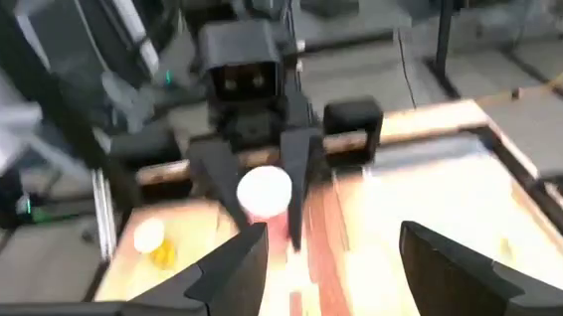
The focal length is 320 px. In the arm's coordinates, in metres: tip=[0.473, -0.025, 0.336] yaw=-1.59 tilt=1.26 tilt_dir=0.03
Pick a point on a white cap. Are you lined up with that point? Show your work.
White cap: at (265, 188)
Where the gripper would land if lowered vertically: below the image
Gap right in the image ≈ -0.033 m
Gap up in the image ≈ 0.044 m
Image right, in the arm's axes = (cos(yaw), sin(yaw)) = (cos(-1.59), sin(-1.59)) = (-0.019, -1.000)
Image up, in the arm's axes = (-sin(yaw), cos(yaw)) = (1.000, -0.019)
Move = gap right · image right + gap up · image up = -0.033 · (-0.019, -1.000) + 0.044 · (1.000, -0.019) = (0.045, 0.032) m
New position = tip + move = (0.473, -0.025) + (0.045, 0.032) = (0.518, 0.007) m
Distance to move = √(0.045² + 0.032²) = 0.055 m
Lined up (within 0.02 m)? 0.055 ≥ 0.02, so no
